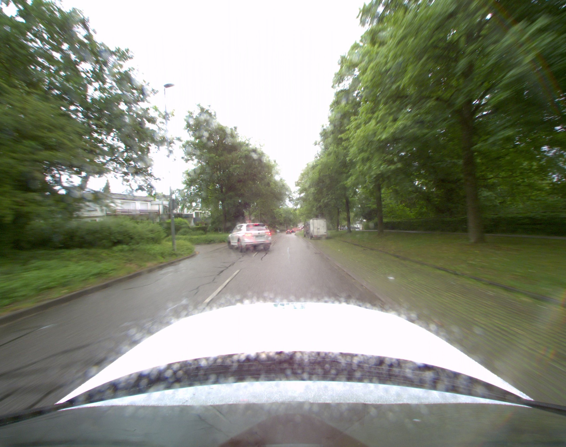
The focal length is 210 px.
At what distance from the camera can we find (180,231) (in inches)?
1001

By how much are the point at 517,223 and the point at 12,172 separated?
68.2ft

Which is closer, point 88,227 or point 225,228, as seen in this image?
point 88,227

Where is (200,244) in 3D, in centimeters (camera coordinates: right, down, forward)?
(-895, 228, 2187)

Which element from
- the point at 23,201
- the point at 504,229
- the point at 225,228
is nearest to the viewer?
the point at 23,201

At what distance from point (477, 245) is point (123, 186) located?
66.9 feet

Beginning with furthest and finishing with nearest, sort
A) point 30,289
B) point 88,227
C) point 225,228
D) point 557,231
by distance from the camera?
1. point 225,228
2. point 557,231
3. point 88,227
4. point 30,289

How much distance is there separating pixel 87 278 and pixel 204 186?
73.2 ft

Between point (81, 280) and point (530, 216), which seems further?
point (530, 216)

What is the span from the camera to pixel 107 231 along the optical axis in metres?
9.40

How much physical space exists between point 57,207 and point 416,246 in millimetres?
13704

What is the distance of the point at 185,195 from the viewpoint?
2583 cm

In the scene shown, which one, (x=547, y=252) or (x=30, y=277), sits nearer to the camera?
(x=30, y=277)

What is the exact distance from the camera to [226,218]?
1114 inches

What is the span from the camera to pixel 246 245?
11.4 metres

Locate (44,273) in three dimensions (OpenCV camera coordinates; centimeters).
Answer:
(-608, 127, 531)

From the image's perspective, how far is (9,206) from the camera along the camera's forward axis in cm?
542

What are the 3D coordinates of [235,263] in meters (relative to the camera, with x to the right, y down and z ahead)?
(-2.07, 1.63, 8.52)

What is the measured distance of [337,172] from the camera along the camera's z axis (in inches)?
523

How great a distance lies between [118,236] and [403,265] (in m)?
11.6

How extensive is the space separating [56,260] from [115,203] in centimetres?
264

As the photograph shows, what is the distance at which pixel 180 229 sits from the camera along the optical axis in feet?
92.6

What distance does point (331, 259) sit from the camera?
28.8ft
